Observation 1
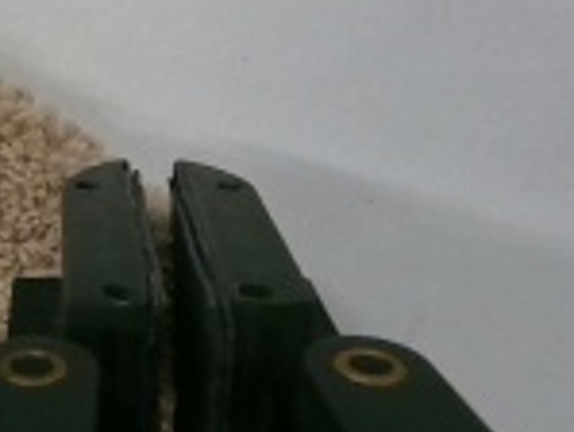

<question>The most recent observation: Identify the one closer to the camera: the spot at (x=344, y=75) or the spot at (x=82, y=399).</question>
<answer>The spot at (x=82, y=399)</answer>
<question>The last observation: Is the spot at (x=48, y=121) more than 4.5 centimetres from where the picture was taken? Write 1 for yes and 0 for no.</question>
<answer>1</answer>
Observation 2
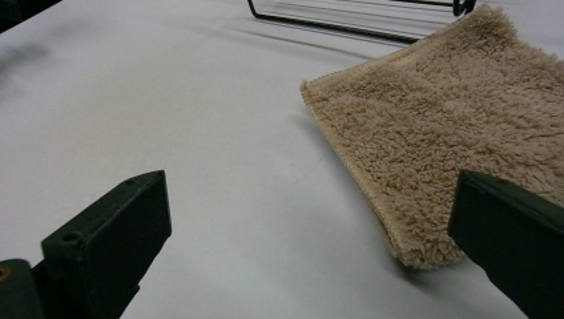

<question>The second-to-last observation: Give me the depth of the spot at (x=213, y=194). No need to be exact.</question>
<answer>9 centimetres</answer>
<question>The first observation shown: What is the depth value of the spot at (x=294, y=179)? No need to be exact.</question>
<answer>12 centimetres</answer>
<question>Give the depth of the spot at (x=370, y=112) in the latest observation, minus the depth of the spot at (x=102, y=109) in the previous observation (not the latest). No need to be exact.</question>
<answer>4 centimetres</answer>
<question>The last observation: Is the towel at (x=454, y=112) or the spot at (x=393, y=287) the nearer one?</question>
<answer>The spot at (x=393, y=287)</answer>
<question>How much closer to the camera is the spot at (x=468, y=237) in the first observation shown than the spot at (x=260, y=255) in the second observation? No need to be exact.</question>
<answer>3 centimetres</answer>
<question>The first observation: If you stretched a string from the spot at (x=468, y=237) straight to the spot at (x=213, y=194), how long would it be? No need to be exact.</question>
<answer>4 centimetres</answer>
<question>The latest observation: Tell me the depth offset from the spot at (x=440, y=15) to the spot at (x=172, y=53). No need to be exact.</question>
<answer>7 centimetres</answer>
